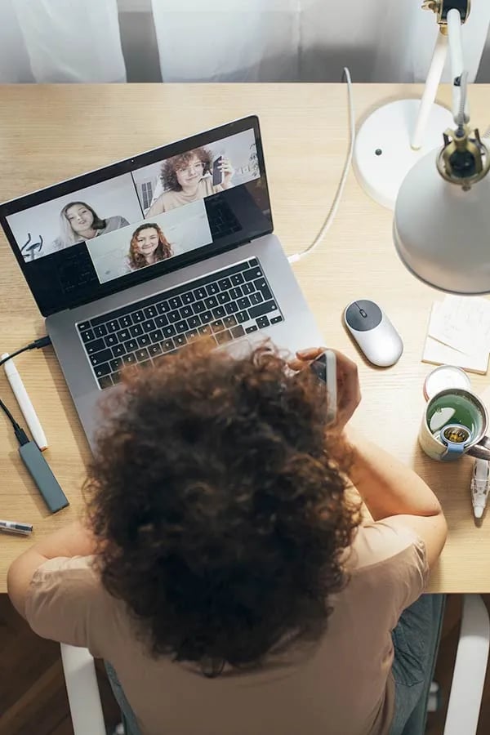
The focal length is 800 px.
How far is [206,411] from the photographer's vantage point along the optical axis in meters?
0.74

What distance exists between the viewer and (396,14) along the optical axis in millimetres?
1282

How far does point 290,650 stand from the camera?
2.60ft

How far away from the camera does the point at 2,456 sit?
107 cm

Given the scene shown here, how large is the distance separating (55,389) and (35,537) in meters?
0.20

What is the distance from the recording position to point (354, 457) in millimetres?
849

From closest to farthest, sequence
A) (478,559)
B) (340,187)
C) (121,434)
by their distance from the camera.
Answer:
(121,434)
(478,559)
(340,187)

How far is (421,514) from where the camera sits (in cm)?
100

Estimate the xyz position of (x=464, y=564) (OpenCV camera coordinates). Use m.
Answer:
(0.28, 0.25, 1.01)

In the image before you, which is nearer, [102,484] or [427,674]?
[102,484]

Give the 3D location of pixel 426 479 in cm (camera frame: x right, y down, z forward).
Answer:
(24, 15, 105)

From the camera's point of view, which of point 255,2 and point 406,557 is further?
point 255,2

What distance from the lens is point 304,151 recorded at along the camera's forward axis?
1.23m

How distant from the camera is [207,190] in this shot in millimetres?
1054

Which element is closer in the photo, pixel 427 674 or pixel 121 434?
pixel 121 434

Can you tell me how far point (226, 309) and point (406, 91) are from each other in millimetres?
468

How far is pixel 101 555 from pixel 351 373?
386mm

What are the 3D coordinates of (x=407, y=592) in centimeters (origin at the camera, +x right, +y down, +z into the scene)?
(18, 25, 89)

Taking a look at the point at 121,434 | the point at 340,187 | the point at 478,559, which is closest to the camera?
the point at 121,434

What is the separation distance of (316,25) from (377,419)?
69cm

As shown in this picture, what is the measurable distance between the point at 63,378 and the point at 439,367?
52cm

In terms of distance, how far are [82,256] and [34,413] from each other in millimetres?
223

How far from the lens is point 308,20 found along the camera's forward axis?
1320 mm
